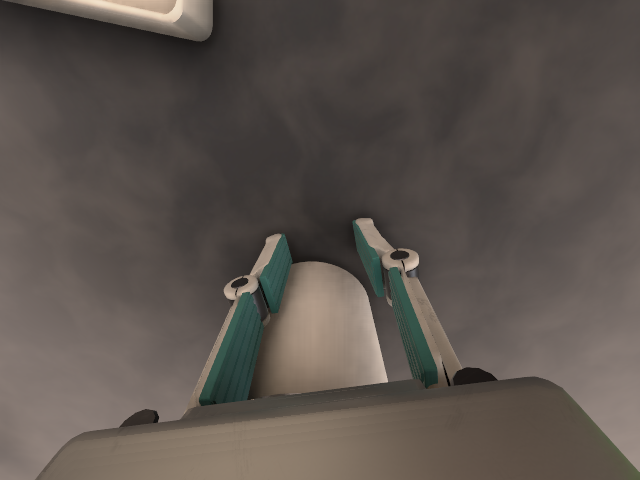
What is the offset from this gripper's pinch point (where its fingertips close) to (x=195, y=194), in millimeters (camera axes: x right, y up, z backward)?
(-85, 39, -4)

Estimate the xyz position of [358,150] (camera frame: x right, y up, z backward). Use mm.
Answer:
(24, 55, -162)

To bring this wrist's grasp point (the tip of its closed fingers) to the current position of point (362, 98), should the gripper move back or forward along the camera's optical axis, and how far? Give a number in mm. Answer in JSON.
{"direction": "back", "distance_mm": 22}

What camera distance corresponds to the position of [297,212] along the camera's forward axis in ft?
0.591

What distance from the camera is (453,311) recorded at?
215mm

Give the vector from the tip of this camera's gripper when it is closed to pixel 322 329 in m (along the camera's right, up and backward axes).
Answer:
(0.000, -0.036, 0.041)

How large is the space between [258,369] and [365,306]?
83 millimetres

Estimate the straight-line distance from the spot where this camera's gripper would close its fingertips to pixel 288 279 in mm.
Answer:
29

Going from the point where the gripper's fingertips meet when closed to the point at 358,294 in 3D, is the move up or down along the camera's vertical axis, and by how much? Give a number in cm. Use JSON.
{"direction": "down", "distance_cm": 2.8}

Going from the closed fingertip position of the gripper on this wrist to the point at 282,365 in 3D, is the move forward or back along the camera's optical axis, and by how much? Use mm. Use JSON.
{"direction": "back", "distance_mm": 60}

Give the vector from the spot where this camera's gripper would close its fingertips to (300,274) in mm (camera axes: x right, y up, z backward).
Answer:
(-15, -15, -4)

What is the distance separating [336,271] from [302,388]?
9.2cm

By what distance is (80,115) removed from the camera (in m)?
0.156

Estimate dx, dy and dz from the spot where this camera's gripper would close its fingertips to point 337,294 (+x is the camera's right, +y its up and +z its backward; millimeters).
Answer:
(9, -25, 11)

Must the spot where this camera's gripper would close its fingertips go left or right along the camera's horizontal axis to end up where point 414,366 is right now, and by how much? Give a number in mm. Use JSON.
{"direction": "right", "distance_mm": 28}

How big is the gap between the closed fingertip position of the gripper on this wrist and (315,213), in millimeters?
28

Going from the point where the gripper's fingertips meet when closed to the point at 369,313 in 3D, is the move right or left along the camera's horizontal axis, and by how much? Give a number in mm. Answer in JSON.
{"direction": "right", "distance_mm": 31}

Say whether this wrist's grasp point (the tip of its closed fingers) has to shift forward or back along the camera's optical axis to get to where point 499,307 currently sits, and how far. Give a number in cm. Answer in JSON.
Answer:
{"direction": "forward", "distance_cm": 4.0}

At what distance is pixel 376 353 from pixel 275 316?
58 mm

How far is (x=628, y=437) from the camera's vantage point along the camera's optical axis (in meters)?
0.285
